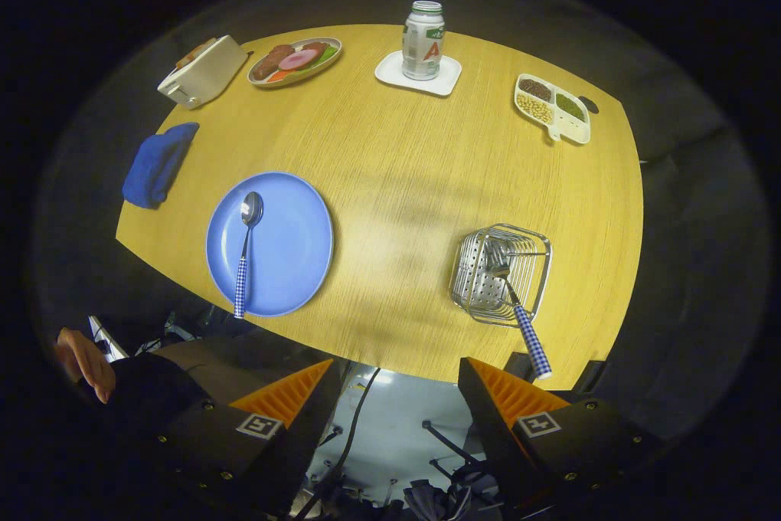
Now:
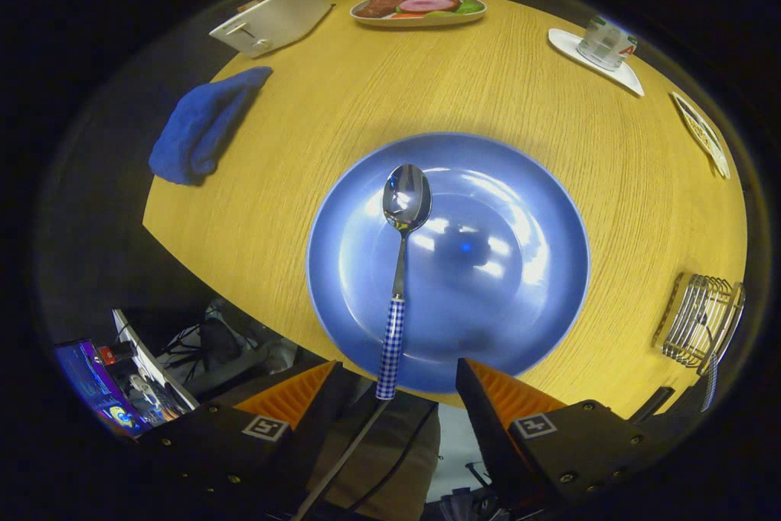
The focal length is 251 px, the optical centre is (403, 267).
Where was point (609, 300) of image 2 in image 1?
[381, 259]
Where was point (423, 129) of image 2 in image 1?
[265, 169]
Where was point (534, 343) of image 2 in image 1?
[314, 285]
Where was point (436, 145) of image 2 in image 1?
[261, 180]
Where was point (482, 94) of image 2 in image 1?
[300, 139]
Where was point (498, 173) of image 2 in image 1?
[292, 190]
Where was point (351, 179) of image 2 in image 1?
[224, 203]
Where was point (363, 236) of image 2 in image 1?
[232, 232]
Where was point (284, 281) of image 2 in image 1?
[201, 263]
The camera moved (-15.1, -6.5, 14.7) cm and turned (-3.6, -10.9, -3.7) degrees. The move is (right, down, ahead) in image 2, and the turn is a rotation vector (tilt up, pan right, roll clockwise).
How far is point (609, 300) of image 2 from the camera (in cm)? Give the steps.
Match in image 1: (381, 259)
Lens distortion: too large to triangulate
Depth: about 16.8 cm
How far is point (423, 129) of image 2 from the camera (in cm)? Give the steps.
Match in image 1: (265, 169)
Lens distortion: too large to triangulate
Depth: about 18.4 cm
